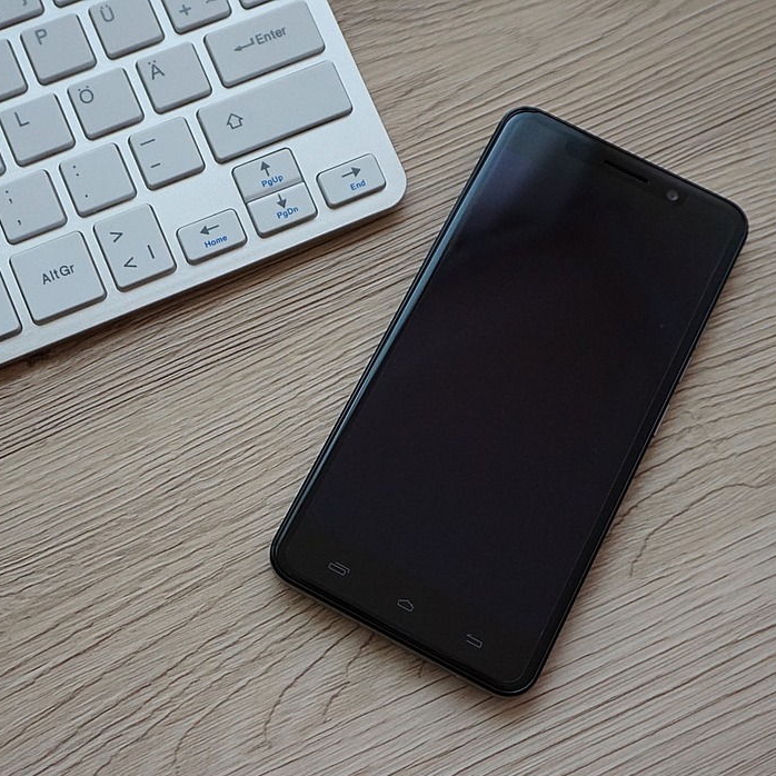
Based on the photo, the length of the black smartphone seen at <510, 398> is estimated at 141 millimeters.
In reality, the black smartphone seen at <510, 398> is 74 millimeters wide.
